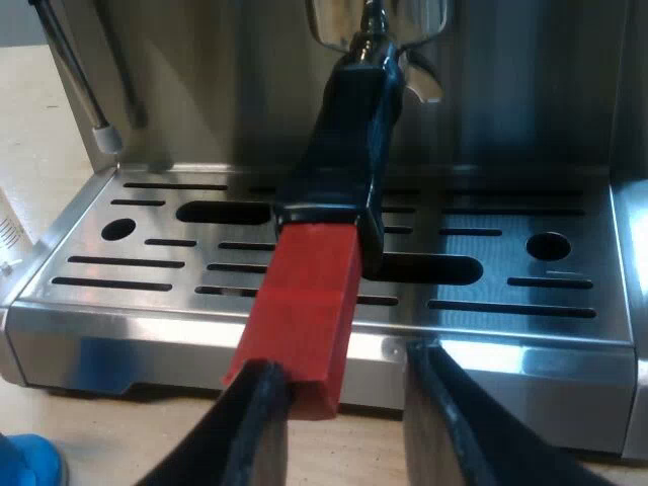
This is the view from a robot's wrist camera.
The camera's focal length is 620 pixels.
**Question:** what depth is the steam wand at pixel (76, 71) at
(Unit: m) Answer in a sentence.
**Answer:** Measured from the camera, the steam wand at pixel (76, 71) is 0.327m away.

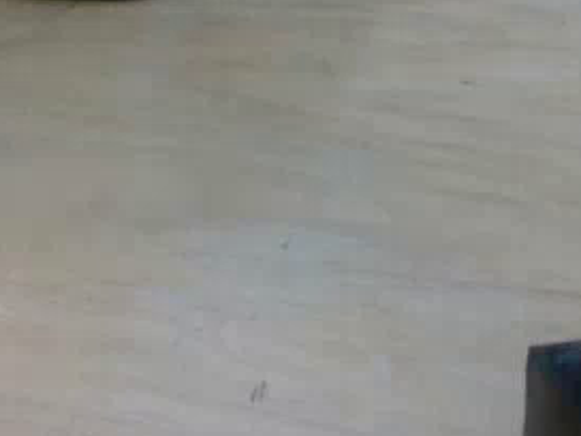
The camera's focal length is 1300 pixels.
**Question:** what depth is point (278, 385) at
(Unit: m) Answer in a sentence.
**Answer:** Measured from the camera, point (278, 385) is 0.300m away.

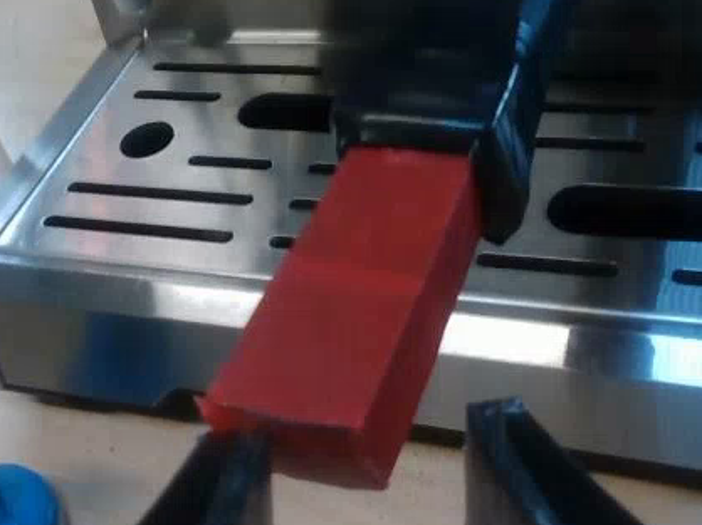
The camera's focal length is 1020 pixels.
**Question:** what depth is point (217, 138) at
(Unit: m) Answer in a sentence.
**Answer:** Measured from the camera, point (217, 138) is 0.332m away.

